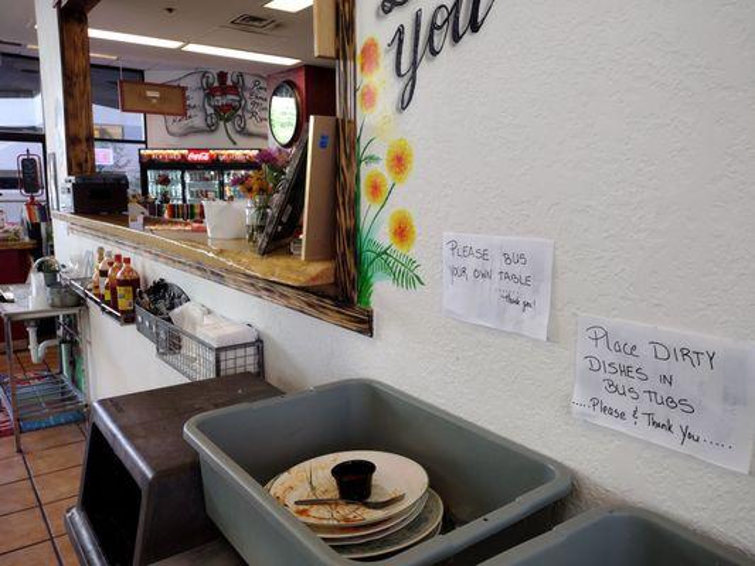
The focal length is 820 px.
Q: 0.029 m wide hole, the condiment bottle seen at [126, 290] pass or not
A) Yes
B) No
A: B) No
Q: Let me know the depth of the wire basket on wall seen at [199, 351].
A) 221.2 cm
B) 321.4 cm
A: A) 221.2 cm
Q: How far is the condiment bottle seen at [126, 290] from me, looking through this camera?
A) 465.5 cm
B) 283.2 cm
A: B) 283.2 cm
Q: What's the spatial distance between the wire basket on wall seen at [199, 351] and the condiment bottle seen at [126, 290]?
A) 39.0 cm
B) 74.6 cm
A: B) 74.6 cm
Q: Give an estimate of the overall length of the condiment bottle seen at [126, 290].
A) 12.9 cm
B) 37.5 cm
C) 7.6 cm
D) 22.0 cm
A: D) 22.0 cm
